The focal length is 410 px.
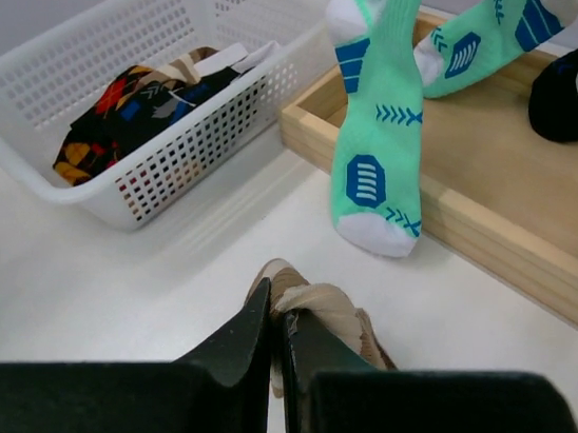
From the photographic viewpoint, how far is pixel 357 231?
362 mm

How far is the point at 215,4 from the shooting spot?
1.807 feet

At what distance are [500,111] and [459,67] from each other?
0.065 meters

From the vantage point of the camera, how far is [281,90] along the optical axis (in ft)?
1.432

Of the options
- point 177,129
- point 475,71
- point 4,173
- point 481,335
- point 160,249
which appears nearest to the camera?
point 481,335

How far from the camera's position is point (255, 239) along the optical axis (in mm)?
391

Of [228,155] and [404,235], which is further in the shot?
[228,155]

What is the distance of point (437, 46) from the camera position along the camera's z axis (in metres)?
0.480

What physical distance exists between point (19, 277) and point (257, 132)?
28.4cm

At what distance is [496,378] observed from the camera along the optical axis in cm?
3.4

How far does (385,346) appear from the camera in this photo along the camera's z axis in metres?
0.315

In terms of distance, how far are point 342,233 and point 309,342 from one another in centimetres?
29.3

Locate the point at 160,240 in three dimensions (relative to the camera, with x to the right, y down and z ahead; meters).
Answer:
(-0.125, 0.024, 0.402)

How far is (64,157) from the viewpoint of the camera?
18.62 inches

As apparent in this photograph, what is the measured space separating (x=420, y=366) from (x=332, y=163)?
0.616 ft

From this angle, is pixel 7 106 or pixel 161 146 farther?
pixel 7 106

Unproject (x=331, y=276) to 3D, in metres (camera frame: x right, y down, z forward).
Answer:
(0.037, 0.052, 0.358)

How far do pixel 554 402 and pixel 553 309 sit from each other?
1.100 feet

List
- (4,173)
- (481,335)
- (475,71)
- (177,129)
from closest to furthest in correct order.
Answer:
(481,335) → (177,129) → (475,71) → (4,173)

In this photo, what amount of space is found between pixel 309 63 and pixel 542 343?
1.079ft

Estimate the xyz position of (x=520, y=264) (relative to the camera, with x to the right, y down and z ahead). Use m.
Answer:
(0.173, 0.036, 0.307)

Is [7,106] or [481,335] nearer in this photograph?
[481,335]

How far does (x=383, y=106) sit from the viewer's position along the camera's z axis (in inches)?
12.99
